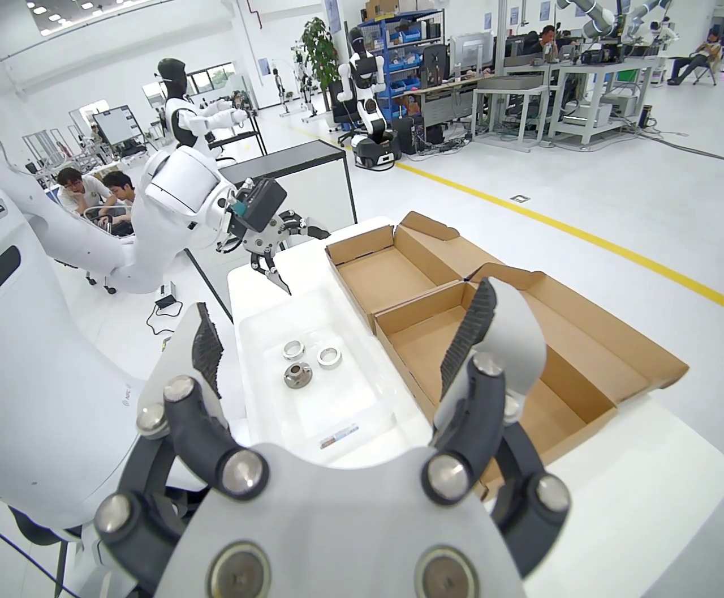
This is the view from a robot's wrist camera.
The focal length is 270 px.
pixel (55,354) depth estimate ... 31 centimetres
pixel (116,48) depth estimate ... 450 centimetres
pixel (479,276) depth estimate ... 58 centimetres
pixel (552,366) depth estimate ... 42 centimetres
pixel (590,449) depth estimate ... 35 centimetres
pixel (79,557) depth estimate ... 34 centimetres
